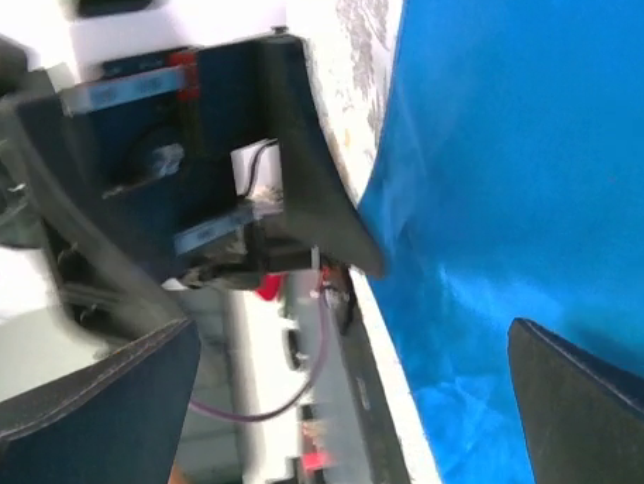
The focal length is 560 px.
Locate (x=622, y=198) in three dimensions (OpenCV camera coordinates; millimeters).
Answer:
(70, -10, 125)

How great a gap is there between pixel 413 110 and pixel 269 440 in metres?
2.270

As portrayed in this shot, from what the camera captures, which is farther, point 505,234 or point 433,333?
point 433,333

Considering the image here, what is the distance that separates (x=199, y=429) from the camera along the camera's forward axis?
7.697 feet

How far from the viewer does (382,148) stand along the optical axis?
0.303m

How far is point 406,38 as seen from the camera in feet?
0.829

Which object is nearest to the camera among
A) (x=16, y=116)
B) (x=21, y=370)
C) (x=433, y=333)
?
(x=16, y=116)

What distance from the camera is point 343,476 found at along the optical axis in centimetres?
66.4

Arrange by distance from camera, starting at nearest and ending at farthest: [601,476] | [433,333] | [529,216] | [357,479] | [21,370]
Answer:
[601,476] < [529,216] < [433,333] < [357,479] < [21,370]

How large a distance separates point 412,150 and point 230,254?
275 mm

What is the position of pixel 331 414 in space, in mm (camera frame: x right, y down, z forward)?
(13, 218, 695)

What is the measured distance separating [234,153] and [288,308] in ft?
2.686

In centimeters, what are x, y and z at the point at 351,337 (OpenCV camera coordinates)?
(2.7, 8.7, 50.0)

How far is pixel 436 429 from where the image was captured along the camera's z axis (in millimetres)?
266

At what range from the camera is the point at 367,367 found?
0.445 m

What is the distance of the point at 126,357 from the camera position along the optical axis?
0.368ft

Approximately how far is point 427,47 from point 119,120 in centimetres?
13.5

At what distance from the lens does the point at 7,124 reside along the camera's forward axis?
190 millimetres

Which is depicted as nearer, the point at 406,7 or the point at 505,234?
the point at 505,234

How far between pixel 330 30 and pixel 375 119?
0.132m

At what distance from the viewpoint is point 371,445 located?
18.53 inches

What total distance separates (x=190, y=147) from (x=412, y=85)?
0.107m

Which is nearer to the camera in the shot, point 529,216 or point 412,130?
point 529,216
